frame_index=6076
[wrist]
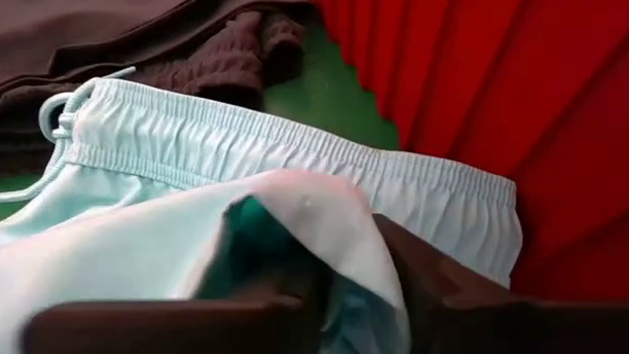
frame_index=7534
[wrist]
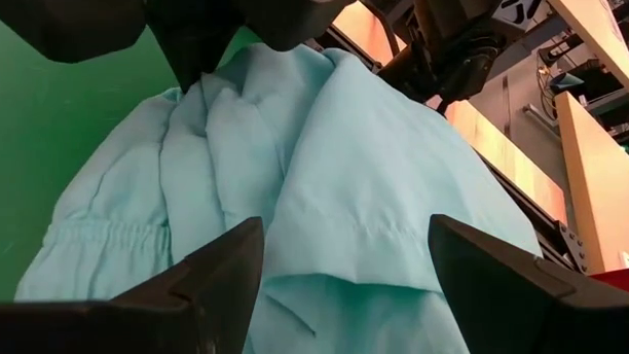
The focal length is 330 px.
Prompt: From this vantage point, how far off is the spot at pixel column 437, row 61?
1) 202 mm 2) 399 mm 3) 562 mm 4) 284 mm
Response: 4

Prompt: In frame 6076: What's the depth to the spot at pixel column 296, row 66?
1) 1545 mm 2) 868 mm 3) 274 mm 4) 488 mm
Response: 3

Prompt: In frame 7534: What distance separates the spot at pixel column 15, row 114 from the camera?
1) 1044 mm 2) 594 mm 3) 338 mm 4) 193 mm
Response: 4

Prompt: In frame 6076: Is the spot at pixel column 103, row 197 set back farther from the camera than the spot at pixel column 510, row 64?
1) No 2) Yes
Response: 2

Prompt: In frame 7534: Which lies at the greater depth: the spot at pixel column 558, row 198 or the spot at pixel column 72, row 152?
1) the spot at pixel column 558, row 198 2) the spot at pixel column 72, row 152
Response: 1

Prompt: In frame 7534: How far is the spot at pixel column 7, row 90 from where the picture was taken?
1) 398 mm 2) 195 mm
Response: 2

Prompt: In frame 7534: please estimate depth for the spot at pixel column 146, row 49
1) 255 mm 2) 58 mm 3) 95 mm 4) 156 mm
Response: 1

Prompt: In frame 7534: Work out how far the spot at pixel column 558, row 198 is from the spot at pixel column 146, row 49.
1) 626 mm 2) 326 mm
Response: 1

